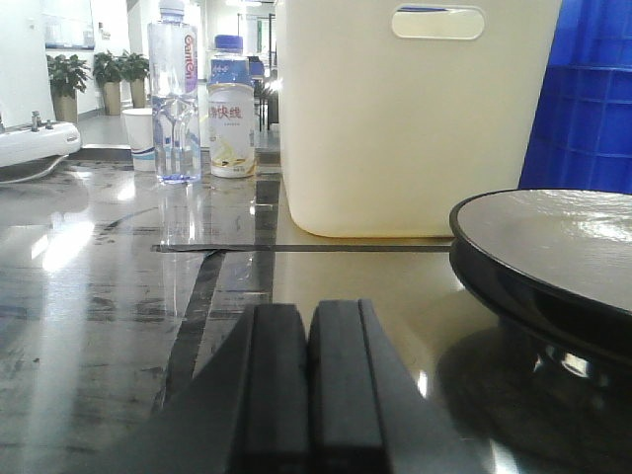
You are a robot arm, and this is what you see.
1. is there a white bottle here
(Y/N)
Y
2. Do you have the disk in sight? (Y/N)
Y
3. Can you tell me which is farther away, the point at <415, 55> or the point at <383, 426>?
The point at <415, 55>
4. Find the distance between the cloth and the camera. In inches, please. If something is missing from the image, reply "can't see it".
can't see it
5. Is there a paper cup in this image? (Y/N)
Y
